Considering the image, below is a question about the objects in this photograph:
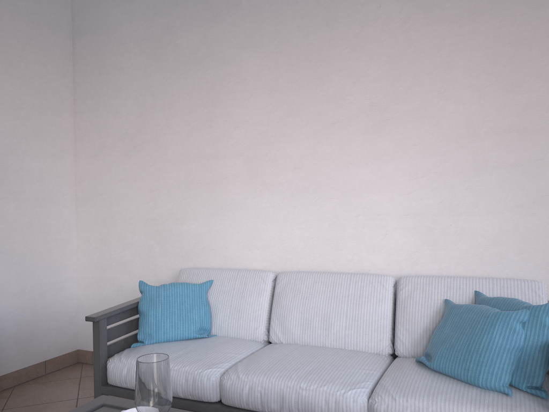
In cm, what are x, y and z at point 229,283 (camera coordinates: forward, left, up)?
(276, 26, -45)

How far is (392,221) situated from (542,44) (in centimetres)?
111

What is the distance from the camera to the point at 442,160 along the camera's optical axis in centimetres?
247

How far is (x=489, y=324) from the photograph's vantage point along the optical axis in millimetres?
1877

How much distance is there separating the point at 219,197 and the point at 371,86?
1.16 metres

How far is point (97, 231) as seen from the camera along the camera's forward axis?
3.50 meters

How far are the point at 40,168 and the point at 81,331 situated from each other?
124cm

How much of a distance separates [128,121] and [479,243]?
2.41m

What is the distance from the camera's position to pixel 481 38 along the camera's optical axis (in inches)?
94.2

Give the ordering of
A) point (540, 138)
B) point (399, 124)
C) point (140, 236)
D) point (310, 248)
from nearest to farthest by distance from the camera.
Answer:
1. point (540, 138)
2. point (399, 124)
3. point (310, 248)
4. point (140, 236)

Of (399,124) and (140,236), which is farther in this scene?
(140,236)

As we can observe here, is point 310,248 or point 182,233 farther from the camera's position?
point 182,233

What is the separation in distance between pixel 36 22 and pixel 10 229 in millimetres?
1461

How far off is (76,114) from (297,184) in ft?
6.20

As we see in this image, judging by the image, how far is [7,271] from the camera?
3082mm

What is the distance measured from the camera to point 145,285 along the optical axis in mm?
2660

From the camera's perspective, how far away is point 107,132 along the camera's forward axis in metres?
3.46

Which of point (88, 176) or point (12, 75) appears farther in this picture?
point (88, 176)

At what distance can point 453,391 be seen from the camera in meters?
1.78

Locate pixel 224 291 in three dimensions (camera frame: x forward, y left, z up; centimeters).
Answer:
(275, 29, -49)

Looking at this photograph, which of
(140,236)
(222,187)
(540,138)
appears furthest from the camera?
(140,236)

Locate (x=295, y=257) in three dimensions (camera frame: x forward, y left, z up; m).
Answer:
(2.83, -0.13, -0.31)

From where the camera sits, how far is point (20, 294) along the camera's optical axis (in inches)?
124
